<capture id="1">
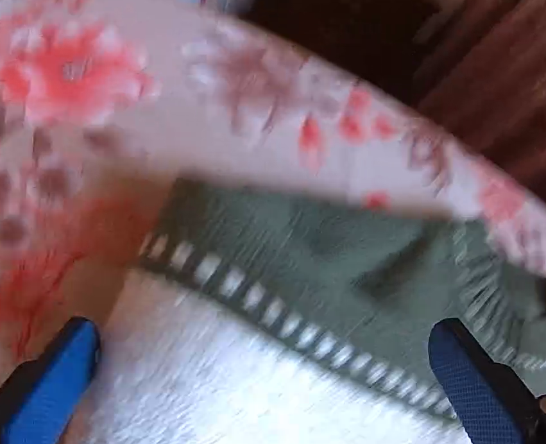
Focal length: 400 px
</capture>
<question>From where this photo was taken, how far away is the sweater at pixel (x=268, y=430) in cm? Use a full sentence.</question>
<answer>From where the picture was taken, the sweater at pixel (x=268, y=430) is about 10.9 centimetres away.</answer>
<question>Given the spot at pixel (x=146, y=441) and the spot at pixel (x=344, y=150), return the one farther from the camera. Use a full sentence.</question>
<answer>Between the spot at pixel (x=146, y=441) and the spot at pixel (x=344, y=150), the object deeper in the scene is the spot at pixel (x=344, y=150).</answer>
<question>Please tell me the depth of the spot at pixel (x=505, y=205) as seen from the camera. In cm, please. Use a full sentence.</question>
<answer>The depth of the spot at pixel (x=505, y=205) is 26.0 centimetres.</answer>
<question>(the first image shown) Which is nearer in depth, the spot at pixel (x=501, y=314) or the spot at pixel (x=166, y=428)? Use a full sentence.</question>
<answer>Of the spot at pixel (x=501, y=314) and the spot at pixel (x=166, y=428), the camera is closer to the spot at pixel (x=166, y=428).</answer>
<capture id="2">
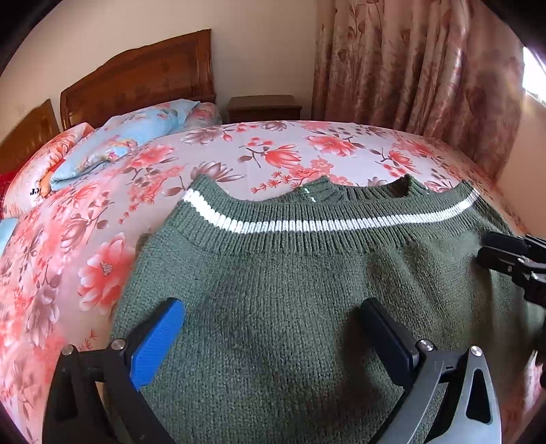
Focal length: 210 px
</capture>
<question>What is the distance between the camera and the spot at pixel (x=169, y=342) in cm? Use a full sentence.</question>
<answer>From where the picture was taken, the spot at pixel (x=169, y=342) is about 8.5 centimetres away.</answer>
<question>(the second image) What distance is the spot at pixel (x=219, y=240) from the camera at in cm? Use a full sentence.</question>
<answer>The spot at pixel (x=219, y=240) sits 14.0 centimetres from the camera.</answer>
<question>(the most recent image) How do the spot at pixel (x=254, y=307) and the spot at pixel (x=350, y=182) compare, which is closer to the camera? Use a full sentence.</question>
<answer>Looking at the spot at pixel (x=254, y=307) and the spot at pixel (x=350, y=182), the camera sits closer to the spot at pixel (x=254, y=307).</answer>
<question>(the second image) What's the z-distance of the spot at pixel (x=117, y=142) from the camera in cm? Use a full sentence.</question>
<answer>The camera sees the spot at pixel (x=117, y=142) at a depth of 55.2 centimetres.</answer>
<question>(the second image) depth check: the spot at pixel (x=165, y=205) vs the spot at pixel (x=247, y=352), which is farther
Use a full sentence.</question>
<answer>Comparing the spot at pixel (x=247, y=352) and the spot at pixel (x=165, y=205), the more distant object is the spot at pixel (x=165, y=205).</answer>
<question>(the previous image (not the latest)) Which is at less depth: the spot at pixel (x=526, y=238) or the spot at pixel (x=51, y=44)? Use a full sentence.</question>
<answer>Out of the spot at pixel (x=526, y=238) and the spot at pixel (x=51, y=44), closest to the camera is the spot at pixel (x=51, y=44).</answer>
